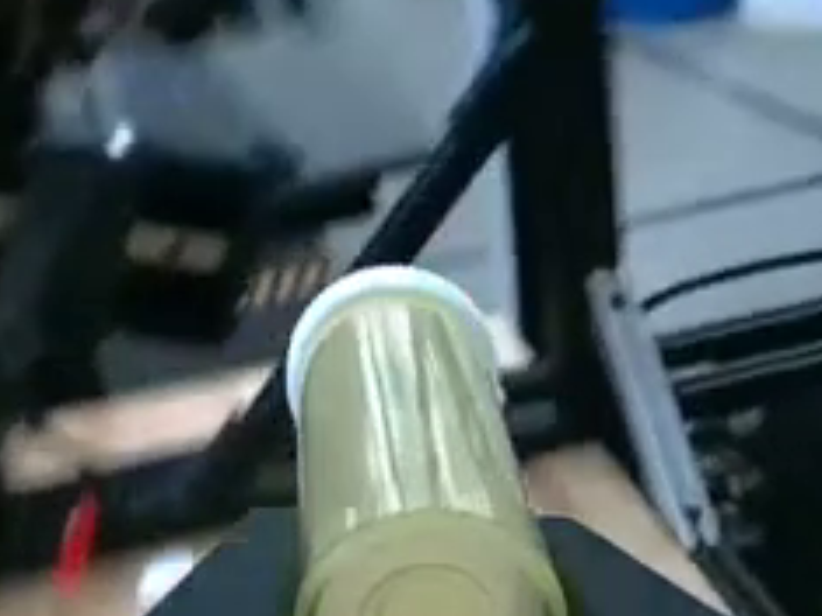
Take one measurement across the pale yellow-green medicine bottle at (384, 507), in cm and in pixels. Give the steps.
Real size ≈ 1.9 cm
Opposite edges: (302, 510), (526, 504)
Size in pixels = √((526 - 302)² + (510 - 504)²) = 224 px
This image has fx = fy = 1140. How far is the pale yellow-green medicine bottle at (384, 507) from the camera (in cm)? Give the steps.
Distance = focal length × real size / size in pixels = 1140 × 1.9 / 224 = 9.7 cm
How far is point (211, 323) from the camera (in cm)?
33.8
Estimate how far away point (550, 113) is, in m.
0.55
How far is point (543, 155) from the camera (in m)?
0.56
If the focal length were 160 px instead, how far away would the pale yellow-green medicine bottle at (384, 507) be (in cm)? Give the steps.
Distance = focal length × real size / size in pixels = 160 × 1.9 / 224 = 1.4 cm
